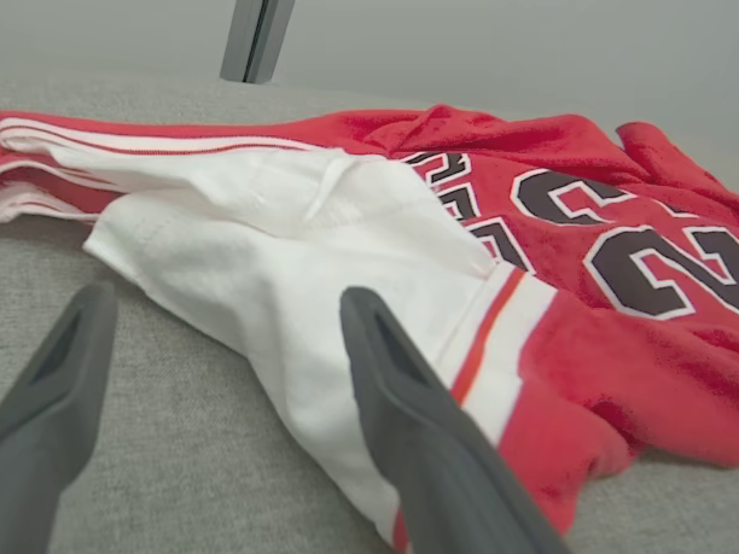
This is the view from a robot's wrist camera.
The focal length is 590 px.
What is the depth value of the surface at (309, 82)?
704 millimetres
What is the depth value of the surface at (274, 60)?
662 millimetres
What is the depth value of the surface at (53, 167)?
179 millimetres
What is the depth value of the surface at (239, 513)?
138 millimetres
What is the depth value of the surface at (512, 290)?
205 millimetres
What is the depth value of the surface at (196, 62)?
621 millimetres
